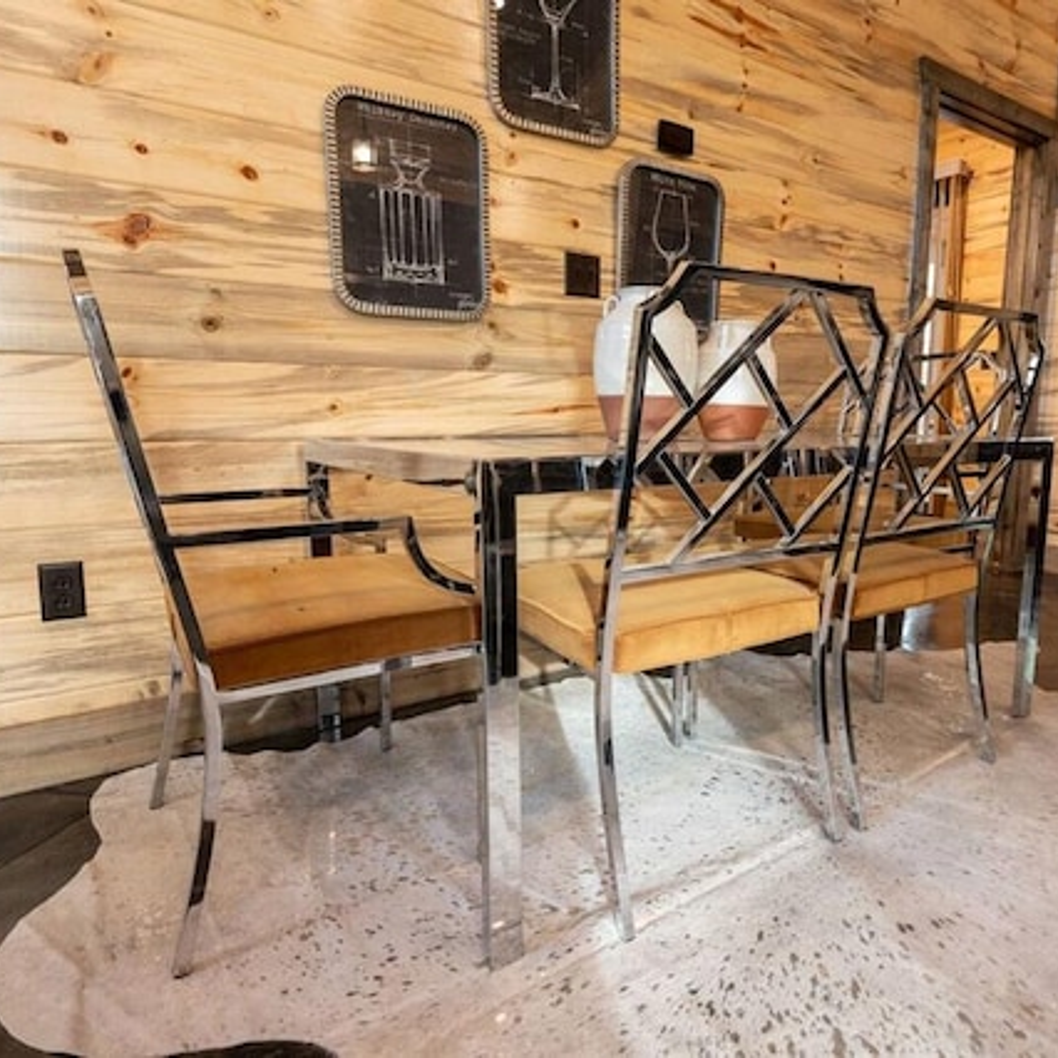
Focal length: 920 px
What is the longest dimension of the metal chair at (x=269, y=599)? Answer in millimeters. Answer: Probably 1063 millimeters.
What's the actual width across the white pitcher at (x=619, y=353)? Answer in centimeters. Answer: roughly 20.1 centimeters
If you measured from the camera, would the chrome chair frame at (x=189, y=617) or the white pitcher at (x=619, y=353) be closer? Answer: The chrome chair frame is closest.
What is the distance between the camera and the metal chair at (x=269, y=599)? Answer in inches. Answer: 59.9 inches or so.
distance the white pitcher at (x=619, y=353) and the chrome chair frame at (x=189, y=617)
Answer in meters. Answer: Approximately 0.943 meters.
